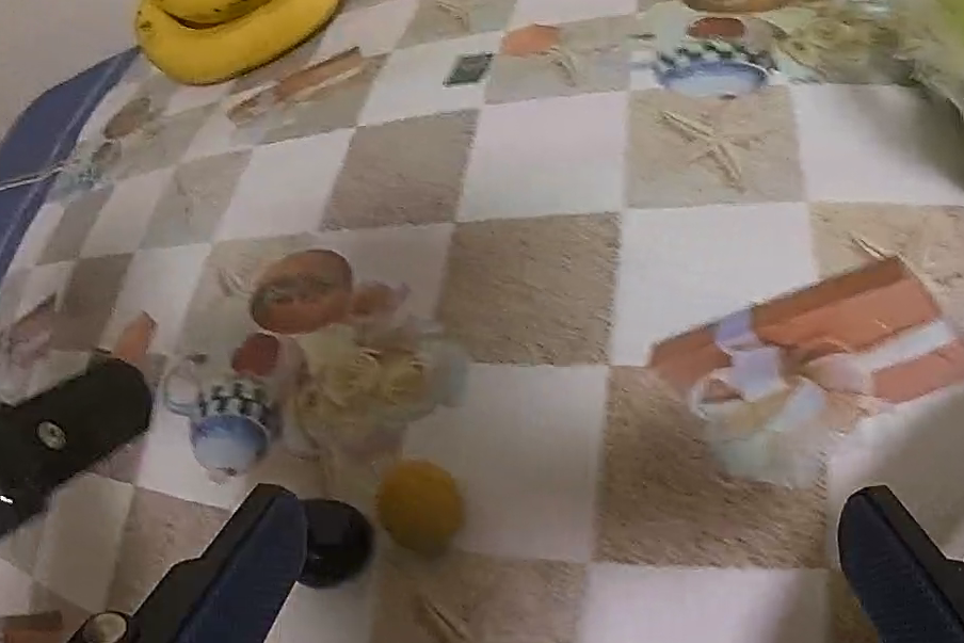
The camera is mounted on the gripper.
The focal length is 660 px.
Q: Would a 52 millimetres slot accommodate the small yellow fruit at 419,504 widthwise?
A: Yep
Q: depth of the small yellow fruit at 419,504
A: 0.176 metres
